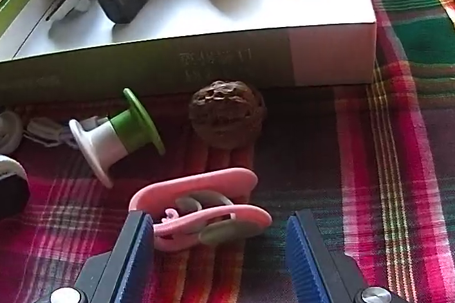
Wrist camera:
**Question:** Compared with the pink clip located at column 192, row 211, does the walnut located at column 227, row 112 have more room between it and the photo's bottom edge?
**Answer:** yes

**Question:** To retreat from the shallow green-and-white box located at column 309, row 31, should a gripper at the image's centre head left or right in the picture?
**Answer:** left

